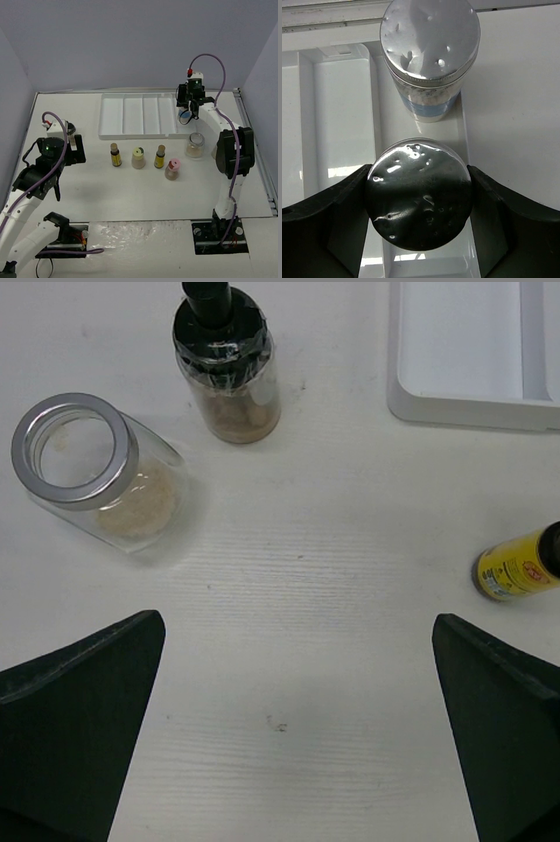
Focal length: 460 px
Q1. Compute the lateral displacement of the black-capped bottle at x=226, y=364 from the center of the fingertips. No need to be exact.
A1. Left 5 centimetres

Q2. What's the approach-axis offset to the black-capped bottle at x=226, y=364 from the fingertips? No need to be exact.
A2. 18 centimetres

